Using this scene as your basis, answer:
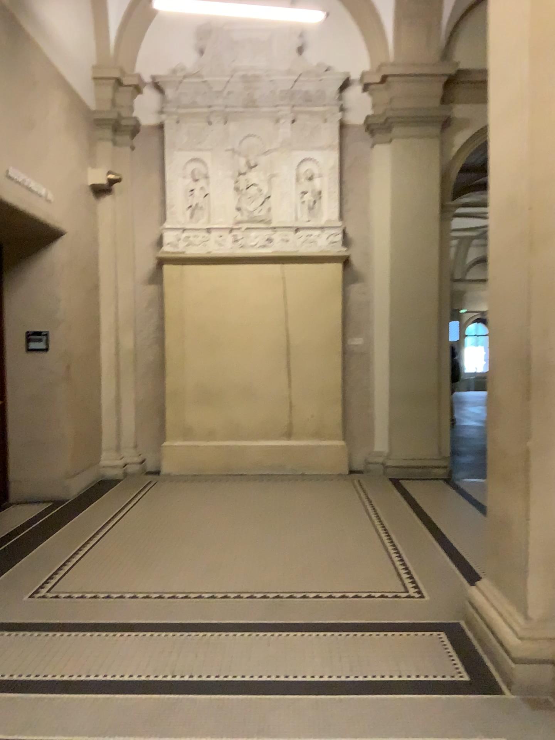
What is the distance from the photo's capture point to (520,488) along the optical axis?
2783mm

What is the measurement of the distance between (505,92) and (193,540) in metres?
3.65

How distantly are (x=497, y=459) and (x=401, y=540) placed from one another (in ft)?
6.33

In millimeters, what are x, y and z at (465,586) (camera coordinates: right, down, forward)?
(1084, 1272, 3570)

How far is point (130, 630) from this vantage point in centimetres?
328

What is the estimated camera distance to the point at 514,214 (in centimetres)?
276

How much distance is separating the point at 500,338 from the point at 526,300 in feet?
0.70

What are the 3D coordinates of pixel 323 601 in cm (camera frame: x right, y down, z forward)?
(26, 137, 360)

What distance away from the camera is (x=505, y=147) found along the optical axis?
2.78 m

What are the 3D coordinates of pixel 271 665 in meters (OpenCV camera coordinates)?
(-0.03, 1.41, 2.92)

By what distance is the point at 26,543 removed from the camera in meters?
4.67

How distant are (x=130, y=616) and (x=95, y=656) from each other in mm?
444

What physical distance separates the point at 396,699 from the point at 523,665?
589mm

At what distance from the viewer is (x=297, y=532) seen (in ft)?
16.3

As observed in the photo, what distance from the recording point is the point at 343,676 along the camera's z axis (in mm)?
2809

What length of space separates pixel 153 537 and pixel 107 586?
0.94 meters

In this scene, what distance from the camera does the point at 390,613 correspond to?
11.2 ft

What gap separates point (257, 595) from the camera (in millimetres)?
3715
